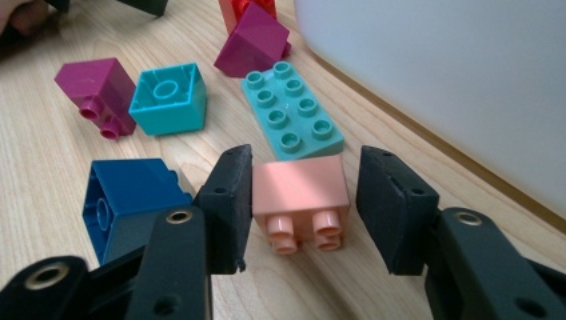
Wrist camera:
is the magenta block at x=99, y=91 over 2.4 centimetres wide Yes
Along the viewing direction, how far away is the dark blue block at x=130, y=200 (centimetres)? ~10.7 centimetres
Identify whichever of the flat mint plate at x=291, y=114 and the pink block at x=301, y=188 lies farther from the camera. The flat mint plate
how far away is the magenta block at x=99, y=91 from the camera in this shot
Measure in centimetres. ~14.2 centimetres
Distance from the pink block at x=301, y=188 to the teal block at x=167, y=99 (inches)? ~3.8 inches
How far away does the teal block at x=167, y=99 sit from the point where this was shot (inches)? ~5.8 inches
